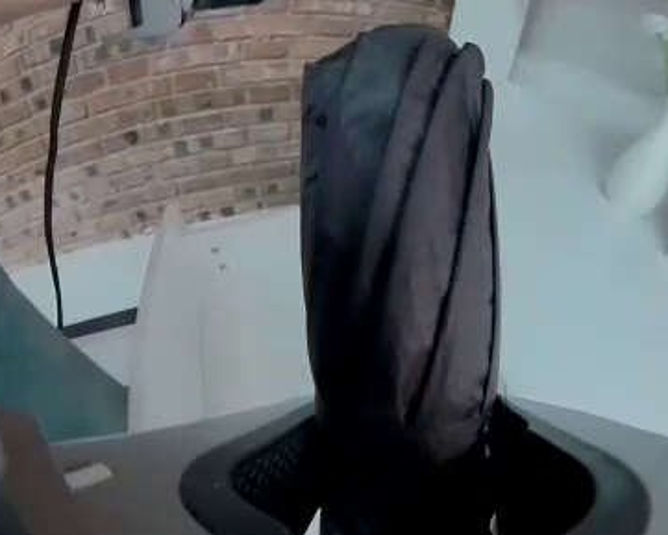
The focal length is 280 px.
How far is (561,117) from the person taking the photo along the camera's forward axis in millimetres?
540

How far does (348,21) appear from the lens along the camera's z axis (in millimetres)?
613

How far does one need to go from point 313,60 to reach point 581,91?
729 millimetres

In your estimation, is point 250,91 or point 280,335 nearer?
point 280,335

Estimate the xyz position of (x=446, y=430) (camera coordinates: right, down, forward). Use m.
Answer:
(0.032, 0.051, 0.075)

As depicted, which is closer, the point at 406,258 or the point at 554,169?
the point at 406,258

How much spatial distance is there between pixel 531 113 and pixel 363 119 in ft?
2.834

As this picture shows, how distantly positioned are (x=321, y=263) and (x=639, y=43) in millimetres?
828

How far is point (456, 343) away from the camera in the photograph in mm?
74

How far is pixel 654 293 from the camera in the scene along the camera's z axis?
0.607 feet

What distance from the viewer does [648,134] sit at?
0.228 metres

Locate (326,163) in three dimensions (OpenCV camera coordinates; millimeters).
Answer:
(-3, -31, 83)

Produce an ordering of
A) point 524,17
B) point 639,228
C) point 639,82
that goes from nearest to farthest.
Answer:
point 639,228 < point 639,82 < point 524,17

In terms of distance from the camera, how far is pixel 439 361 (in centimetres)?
7.4

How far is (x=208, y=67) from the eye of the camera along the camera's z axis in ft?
2.077

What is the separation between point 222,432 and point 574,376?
0.236 meters

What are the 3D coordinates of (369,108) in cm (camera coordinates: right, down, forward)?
(0.9, -4.7, 7.7)

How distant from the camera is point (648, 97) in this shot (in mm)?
296

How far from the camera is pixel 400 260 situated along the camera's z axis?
0.246ft

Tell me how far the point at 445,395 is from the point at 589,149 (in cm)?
74.4

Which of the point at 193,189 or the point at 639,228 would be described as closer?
the point at 639,228

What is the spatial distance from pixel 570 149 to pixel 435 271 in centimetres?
66.7

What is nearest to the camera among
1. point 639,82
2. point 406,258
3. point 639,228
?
point 406,258
